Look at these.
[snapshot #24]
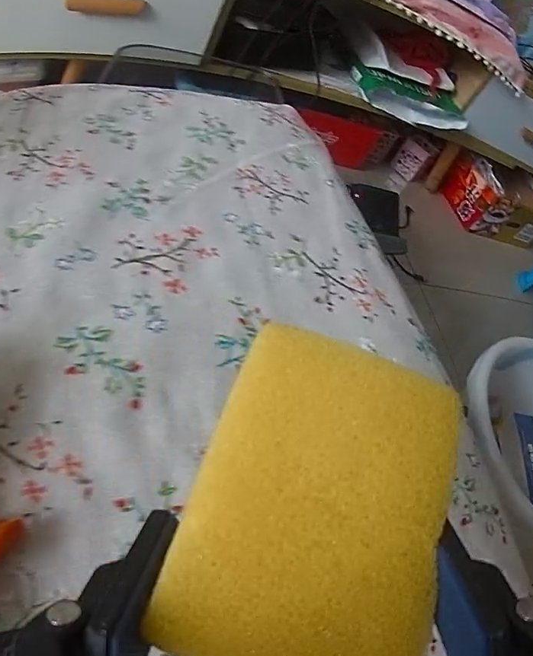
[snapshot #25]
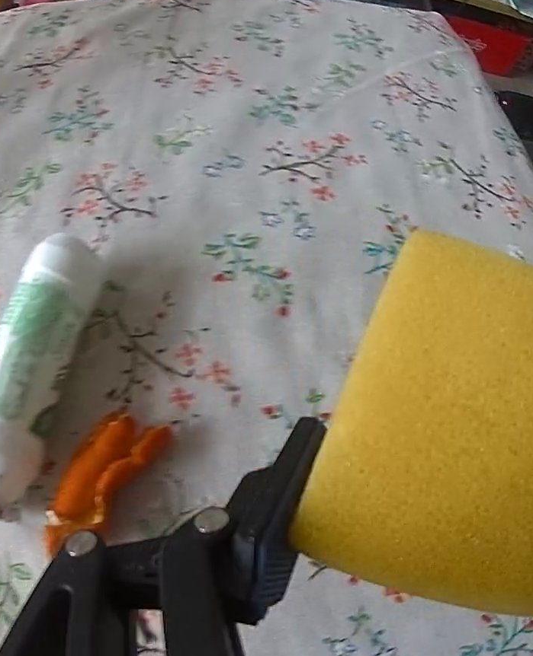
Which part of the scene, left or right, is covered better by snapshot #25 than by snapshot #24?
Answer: left
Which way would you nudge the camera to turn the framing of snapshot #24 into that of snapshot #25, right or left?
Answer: left
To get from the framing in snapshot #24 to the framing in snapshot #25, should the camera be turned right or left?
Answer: left
